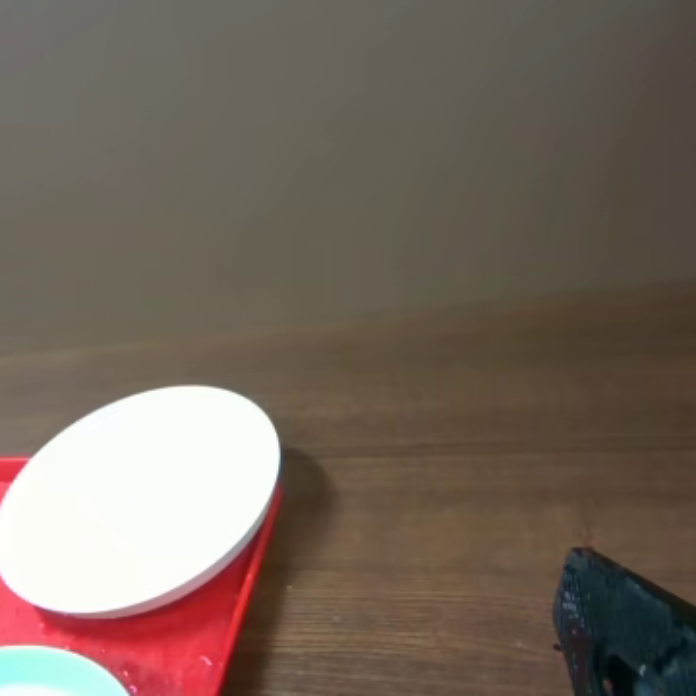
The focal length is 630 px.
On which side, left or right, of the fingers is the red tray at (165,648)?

The red tray at (165,648)? left.

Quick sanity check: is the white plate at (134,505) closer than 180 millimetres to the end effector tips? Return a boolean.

False

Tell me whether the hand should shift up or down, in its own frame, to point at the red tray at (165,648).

In the end effector's frame, pointing straight at the red tray at (165,648) requires the gripper to move down.

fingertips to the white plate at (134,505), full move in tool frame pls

It's 81 millimetres left, 195 millimetres down and 259 millimetres forward.

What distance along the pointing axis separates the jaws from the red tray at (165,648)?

Around 147 millimetres to go.

